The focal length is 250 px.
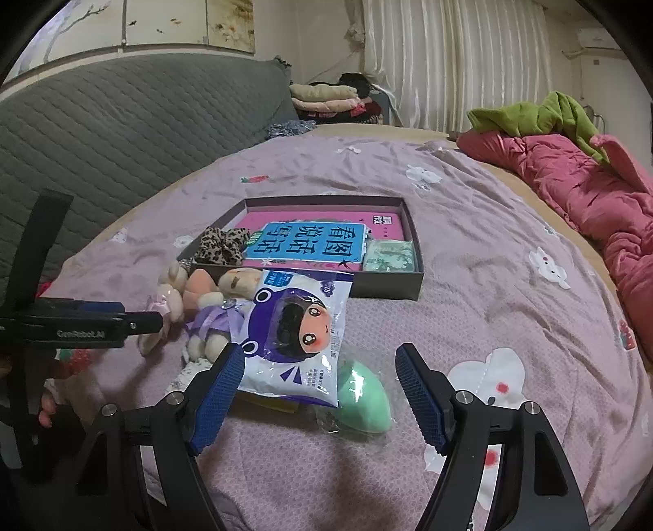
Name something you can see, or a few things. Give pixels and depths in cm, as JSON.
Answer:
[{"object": "green sponge", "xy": [363, 396], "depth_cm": 14.7}, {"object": "cartoon pouch", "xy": [298, 326], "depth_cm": 16.7}]

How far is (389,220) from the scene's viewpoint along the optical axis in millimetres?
397

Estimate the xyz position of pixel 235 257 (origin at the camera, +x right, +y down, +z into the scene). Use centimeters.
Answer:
(-10.7, -2.7, 29.5)

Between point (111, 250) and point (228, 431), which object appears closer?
point (228, 431)

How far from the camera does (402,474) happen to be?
0.122 meters

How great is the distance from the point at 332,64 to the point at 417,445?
9.732 ft

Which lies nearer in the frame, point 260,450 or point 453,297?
point 260,450

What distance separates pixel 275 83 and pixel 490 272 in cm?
173.8

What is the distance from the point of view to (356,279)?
0.249m

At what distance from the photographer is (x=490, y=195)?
0.469 meters

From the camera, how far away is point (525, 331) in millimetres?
200

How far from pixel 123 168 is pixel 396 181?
0.770m

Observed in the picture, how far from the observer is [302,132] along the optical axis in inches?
51.97

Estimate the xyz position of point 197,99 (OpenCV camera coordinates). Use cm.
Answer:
(-51.5, -74.6, 74.8)

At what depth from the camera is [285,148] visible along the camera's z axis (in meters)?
0.808

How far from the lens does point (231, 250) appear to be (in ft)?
0.967

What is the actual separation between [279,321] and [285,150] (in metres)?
0.797

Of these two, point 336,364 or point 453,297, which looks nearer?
point 336,364
